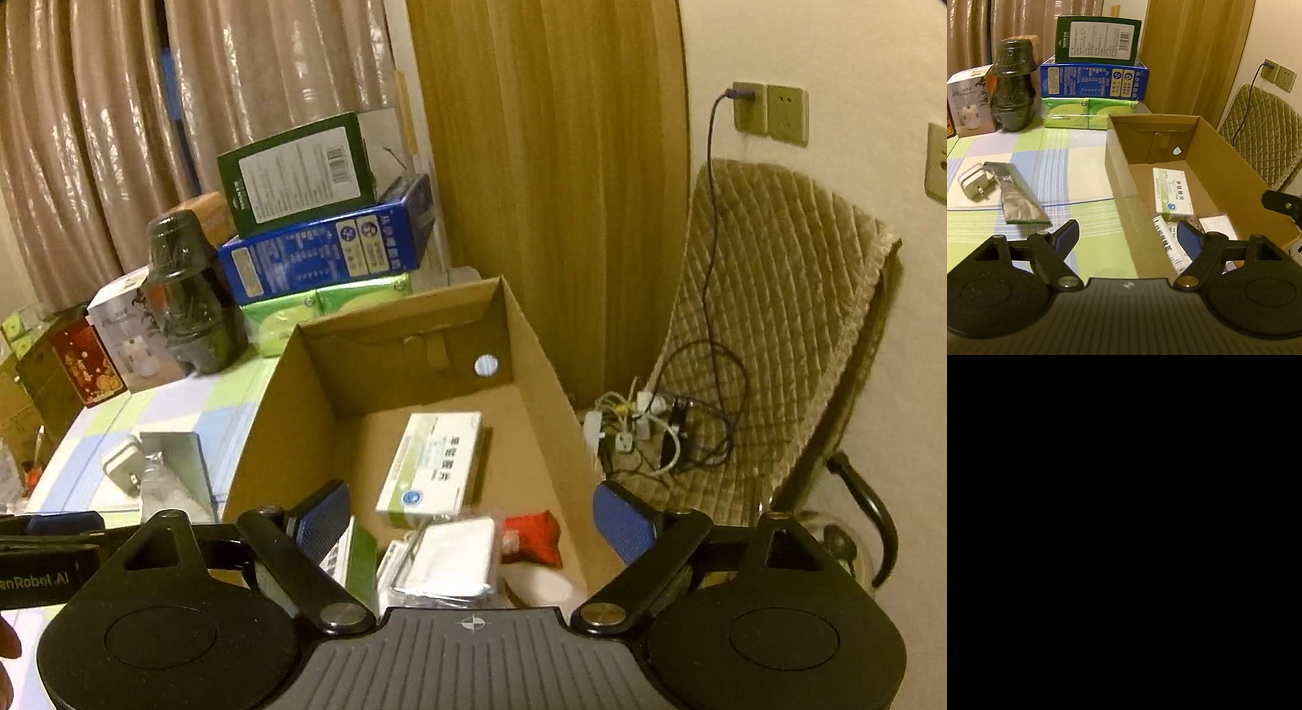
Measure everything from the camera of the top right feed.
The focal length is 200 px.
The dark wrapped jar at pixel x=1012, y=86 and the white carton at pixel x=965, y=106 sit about 15.3 cm from each other.
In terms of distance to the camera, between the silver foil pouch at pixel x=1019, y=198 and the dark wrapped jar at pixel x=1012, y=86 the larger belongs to the dark wrapped jar.
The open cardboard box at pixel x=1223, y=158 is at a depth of 36.4 cm.
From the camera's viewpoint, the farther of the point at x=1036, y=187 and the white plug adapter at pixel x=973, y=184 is the point at x=1036, y=187.
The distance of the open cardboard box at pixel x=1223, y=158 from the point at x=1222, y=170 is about 2.4 cm.
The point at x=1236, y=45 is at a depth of 65.3 cm.
